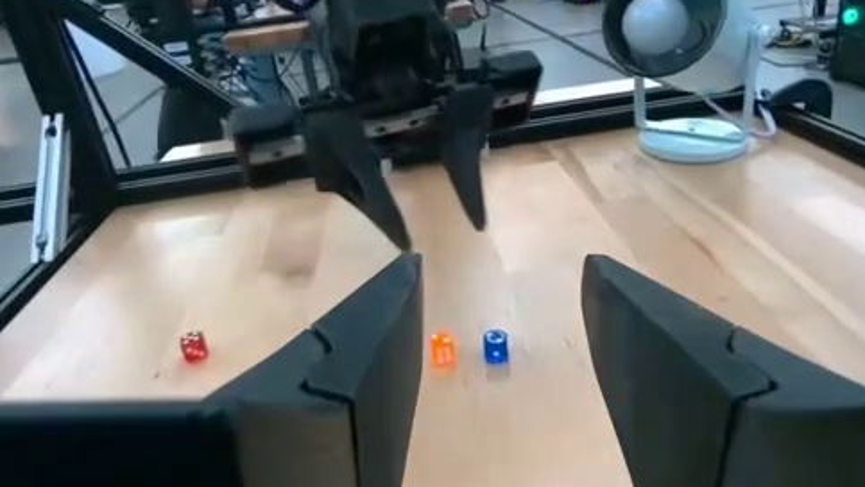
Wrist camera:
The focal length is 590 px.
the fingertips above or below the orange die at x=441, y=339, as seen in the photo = above
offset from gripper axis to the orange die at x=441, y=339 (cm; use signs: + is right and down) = [-2.0, +15.2]
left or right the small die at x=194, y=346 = left
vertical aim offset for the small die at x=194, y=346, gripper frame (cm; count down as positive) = +17.0
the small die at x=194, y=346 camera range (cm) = 36.7
